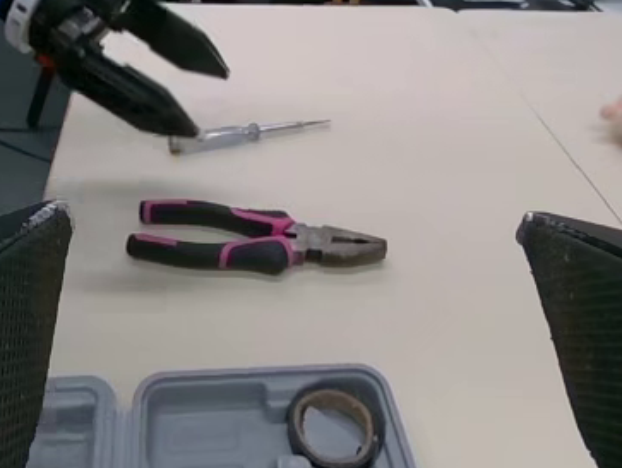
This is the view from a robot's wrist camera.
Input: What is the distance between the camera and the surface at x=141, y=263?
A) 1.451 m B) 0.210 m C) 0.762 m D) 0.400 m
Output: D
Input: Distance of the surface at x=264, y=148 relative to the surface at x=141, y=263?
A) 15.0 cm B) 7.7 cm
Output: A
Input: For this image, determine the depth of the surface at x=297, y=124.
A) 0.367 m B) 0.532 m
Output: B
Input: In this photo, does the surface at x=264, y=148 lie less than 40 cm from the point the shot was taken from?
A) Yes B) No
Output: B
